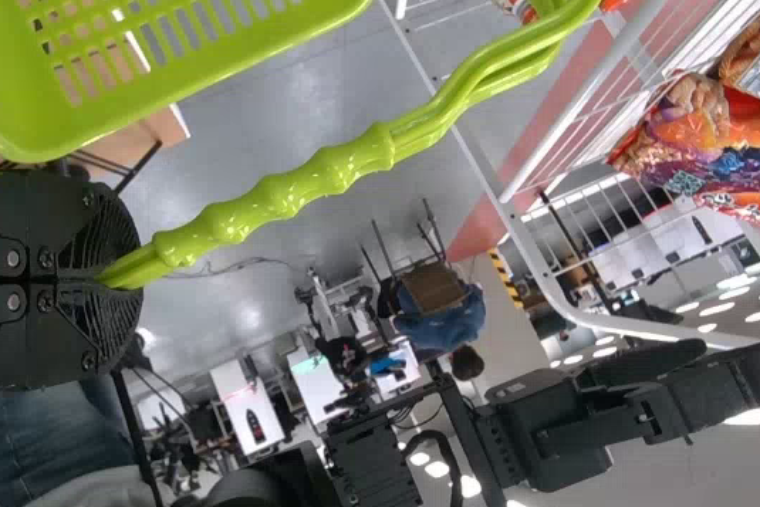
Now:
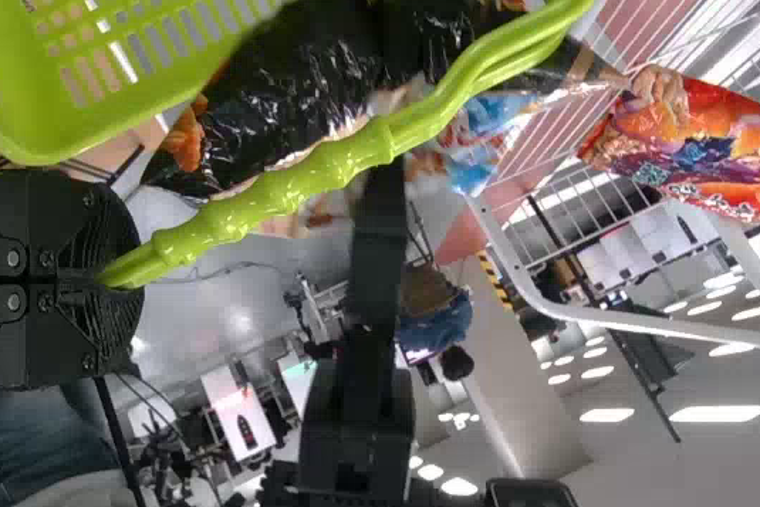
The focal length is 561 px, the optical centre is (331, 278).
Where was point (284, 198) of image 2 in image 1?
moved
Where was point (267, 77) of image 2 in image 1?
moved
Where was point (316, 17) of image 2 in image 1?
moved
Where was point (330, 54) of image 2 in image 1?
moved
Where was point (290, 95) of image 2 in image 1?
moved
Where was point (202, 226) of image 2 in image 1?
moved
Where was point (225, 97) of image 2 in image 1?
moved
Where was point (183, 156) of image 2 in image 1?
moved
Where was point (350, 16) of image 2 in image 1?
moved
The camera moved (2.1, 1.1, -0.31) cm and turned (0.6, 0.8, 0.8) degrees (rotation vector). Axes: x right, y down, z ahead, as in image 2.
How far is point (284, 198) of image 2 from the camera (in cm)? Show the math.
Match in image 1: it moved, so can't triangulate
Depth ≈ 14.9 cm
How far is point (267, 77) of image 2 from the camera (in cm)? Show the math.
Match in image 1: it moved, so can't triangulate
Depth ≈ 19.3 cm
